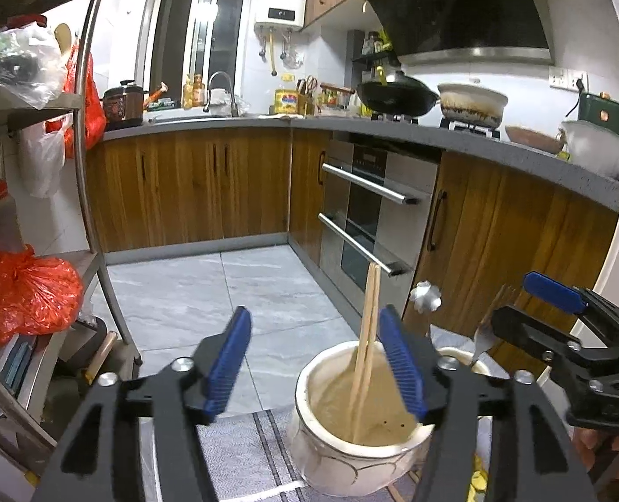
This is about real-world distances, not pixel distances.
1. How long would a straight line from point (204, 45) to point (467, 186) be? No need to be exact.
2086 millimeters
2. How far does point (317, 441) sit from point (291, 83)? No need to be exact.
1963 millimeters
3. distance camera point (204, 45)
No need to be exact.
1500 millimeters
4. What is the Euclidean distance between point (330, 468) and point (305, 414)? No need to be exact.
42 millimeters
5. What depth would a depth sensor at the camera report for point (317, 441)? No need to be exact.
119 millimeters
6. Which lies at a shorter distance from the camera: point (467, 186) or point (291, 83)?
point (467, 186)
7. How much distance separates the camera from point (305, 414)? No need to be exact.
122 millimeters
